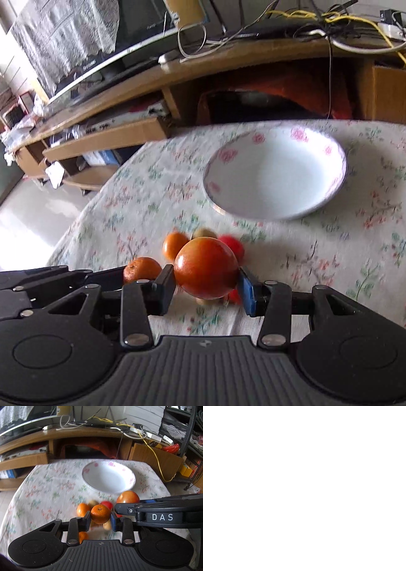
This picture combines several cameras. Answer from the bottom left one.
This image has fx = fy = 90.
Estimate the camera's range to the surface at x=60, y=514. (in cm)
~22.1 centimetres
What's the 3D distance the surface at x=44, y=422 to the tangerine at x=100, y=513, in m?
~0.866 metres
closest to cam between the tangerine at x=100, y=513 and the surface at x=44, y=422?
the tangerine at x=100, y=513
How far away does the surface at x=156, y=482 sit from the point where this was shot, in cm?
~35.2 centimetres
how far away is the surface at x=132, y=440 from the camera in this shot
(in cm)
~46.6 centimetres
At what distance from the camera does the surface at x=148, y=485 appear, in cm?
~33.8 centimetres
